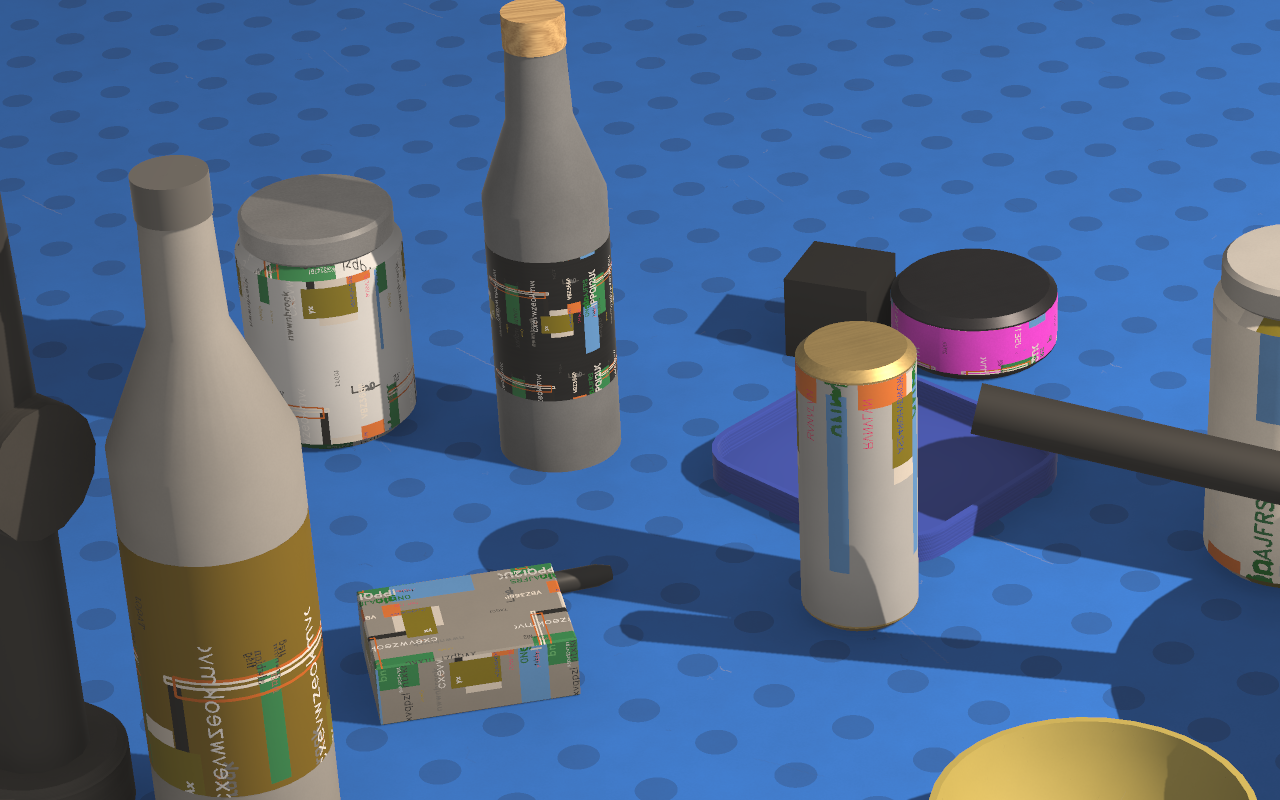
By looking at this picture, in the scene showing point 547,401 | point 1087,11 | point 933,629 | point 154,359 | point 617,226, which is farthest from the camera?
point 1087,11

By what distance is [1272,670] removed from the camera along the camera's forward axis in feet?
4.85

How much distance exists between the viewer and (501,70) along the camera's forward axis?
207.3 cm

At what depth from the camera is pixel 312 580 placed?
135.3 cm

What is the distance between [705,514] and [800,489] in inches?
4.68

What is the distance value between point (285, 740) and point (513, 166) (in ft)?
1.12

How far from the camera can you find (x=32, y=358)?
1779 millimetres

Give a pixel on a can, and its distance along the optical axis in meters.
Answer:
(976, 312), 1.702 meters

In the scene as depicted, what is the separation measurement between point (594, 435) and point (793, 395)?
0.342ft

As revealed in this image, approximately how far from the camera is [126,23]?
216.4cm

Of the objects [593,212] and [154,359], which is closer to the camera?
[154,359]

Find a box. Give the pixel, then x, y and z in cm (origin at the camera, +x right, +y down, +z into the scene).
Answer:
[468, 643], at (-7.4, 10.6, 147.2)

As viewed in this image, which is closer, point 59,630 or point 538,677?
point 59,630

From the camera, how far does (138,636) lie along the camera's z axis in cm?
134.7

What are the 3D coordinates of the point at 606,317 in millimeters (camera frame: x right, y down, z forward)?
(-16, -40, 1629)

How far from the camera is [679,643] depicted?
4.982ft

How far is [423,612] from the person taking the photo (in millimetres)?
1495

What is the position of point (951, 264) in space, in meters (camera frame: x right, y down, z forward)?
(0.161, -0.070, 1.748)

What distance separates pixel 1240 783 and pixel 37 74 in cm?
103.6
